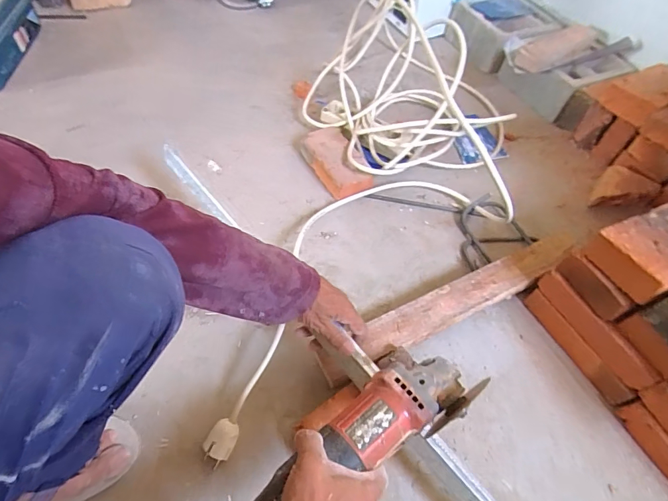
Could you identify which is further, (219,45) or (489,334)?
(219,45)

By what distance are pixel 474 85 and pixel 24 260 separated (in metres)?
1.056

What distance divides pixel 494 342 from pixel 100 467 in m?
0.571

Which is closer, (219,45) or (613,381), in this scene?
(613,381)

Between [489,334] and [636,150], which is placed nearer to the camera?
[489,334]

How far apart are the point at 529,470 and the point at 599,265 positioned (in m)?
0.286

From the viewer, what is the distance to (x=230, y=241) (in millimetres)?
435

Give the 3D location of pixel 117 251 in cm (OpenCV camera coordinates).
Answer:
(-13.9, 0.1, 25.6)

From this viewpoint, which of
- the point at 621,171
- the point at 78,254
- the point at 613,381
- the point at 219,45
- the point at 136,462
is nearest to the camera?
the point at 78,254

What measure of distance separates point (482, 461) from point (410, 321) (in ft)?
0.662

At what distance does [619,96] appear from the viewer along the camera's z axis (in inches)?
34.11

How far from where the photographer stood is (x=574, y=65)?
98.5 cm

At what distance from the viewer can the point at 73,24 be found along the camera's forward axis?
0.990m

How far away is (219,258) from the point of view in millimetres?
417

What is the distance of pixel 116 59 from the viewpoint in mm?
956

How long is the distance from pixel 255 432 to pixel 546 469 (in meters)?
0.385

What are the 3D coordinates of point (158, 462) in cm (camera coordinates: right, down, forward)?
(-22.5, 26.9, 51.2)

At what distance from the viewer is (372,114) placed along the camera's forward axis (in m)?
0.841

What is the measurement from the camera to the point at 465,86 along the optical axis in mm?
1026

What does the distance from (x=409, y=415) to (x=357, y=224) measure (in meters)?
0.418

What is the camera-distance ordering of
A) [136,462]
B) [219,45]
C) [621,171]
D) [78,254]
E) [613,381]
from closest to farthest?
[78,254], [136,462], [613,381], [621,171], [219,45]

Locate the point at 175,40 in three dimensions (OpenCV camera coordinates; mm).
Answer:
(-400, -526, 1012)

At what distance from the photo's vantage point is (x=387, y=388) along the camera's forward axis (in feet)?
1.391
